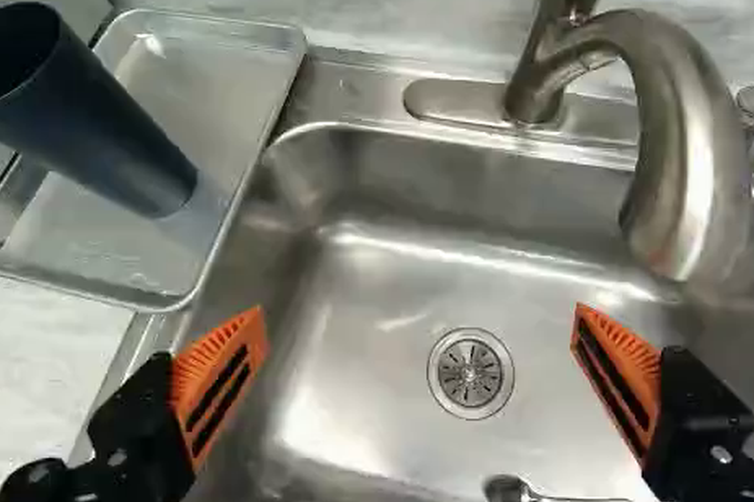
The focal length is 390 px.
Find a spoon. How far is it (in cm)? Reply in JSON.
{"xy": [556, 499], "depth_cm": 45.2}
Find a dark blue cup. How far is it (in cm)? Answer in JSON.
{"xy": [83, 113], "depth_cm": 25.5}
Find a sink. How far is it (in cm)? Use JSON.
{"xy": [368, 282], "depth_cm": 55.2}
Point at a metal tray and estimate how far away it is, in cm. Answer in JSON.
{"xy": [197, 46], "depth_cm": 45.9}
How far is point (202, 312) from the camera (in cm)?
34.7
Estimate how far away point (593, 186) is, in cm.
41.5
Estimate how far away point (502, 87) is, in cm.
41.1
